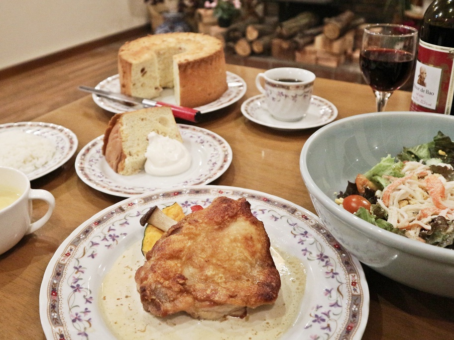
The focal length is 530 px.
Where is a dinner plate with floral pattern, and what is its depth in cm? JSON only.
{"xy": [143, 182], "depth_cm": 58.7}
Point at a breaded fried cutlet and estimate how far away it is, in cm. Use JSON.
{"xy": [210, 264], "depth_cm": 41.7}
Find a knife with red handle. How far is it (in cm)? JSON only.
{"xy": [150, 103], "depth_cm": 74.5}
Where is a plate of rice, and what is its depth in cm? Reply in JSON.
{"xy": [5, 149], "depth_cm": 63.2}
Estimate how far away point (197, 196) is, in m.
0.520
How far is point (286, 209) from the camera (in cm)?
49.5
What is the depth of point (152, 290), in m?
0.409
